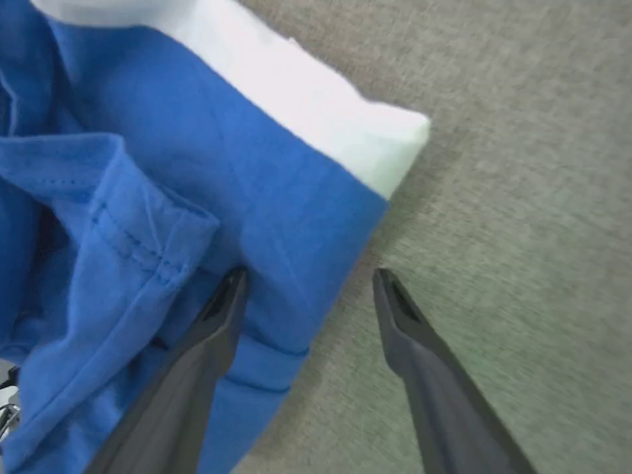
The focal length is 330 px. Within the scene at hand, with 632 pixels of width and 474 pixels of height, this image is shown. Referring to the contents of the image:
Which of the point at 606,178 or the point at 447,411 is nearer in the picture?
the point at 447,411

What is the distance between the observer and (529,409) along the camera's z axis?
0.340 feet

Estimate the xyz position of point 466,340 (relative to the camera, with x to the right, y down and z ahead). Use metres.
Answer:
(0.049, 0.034, 0.107)

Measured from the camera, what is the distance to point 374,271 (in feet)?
0.350

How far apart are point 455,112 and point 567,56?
0.036 meters

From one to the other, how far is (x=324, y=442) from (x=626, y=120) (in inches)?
5.76

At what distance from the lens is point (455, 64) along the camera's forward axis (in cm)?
10.3

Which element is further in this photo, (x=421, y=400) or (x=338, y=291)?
(x=338, y=291)

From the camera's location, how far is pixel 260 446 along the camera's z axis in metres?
0.130

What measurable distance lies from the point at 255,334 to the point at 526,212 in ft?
0.318

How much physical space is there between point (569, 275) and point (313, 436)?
0.105 metres

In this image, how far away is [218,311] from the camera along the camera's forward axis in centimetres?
9.0

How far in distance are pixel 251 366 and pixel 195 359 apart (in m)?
0.042

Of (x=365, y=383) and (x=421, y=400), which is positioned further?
(x=365, y=383)

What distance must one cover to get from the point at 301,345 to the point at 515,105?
4.11 inches

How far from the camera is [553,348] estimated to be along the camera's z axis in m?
0.101

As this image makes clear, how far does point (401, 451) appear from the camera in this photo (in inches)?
4.55

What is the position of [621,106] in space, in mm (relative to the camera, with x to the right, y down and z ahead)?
(91, -39, 94)

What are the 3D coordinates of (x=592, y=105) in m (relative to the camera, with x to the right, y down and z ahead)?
(0.083, -0.039, 0.095)

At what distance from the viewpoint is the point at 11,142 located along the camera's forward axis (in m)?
0.091

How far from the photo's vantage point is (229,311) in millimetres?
90
